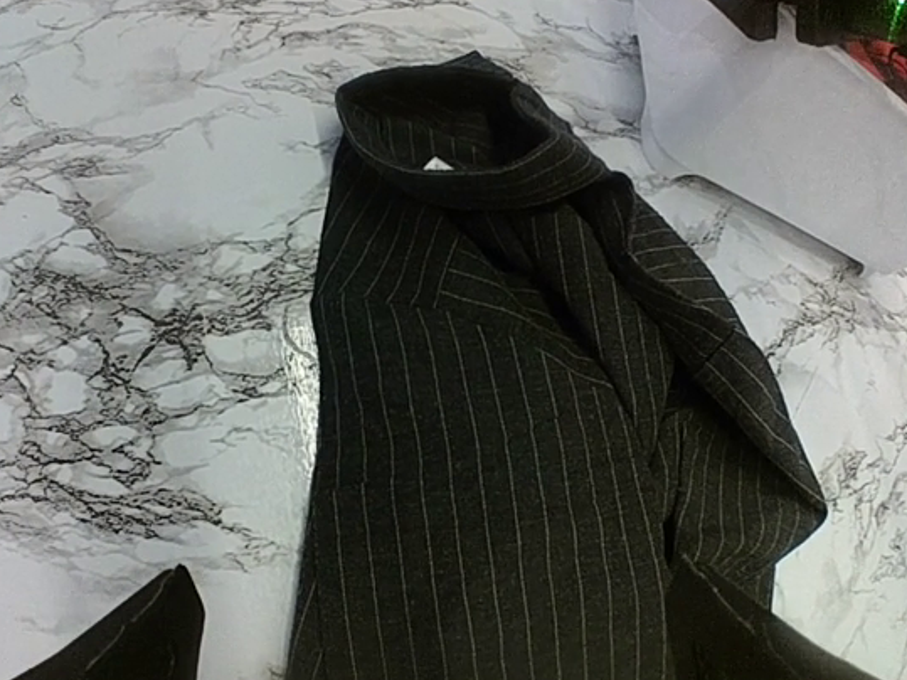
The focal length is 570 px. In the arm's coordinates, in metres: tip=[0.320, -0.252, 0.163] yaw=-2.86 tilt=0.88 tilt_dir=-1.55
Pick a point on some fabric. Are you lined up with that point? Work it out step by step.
Fabric: at (556, 419)
Going straight down, the gripper lands at: (343, 575)
Offset right in the picture ≈ 0.084 m
Offset up in the picture ≈ 0.062 m
Picture right, in the arm's axes = (cos(yaw), sin(yaw)) = (cos(-2.86), sin(-2.86)) = (-0.961, -0.278)
Picture up, in the arm's axes = (-sin(yaw), cos(yaw)) = (0.278, -0.961)
Move = offset right * picture right + offset up * picture up = 0.084 * (-0.961, -0.278) + 0.062 * (0.278, -0.961) = (-0.063, -0.083) m
Goal = tip + move = (0.320, -0.252) + (-0.063, -0.083) = (0.257, -0.335) m
Length of the move = sqrt((-0.063)^2 + (-0.083)^2) = 0.104 m
Lined up (within 0.02 m)? 0.104 >= 0.02, so no
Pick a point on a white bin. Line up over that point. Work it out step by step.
White bin: at (779, 120)
Going straight down, the gripper lands at: (343, 575)
Offset right in the picture ≈ 0.240 m
Offset up in the picture ≈ 0.232 m
Picture right, in the arm's axes = (cos(yaw), sin(yaw)) = (cos(-2.86), sin(-2.86)) = (-0.961, -0.278)
Picture up, in the arm's axes = (-sin(yaw), cos(yaw)) = (0.278, -0.961)
Move = offset right * picture right + offset up * picture up = 0.240 * (-0.961, -0.278) + 0.232 * (0.278, -0.961) = (-0.166, -0.290) m
Goal = tip + move = (0.320, -0.252) + (-0.166, -0.290) = (0.154, -0.542) m
Length of the move = sqrt((-0.166)^2 + (-0.290)^2) = 0.334 m
Lined up to begin with (within 0.02 m)? 0.334 >= 0.02, so no
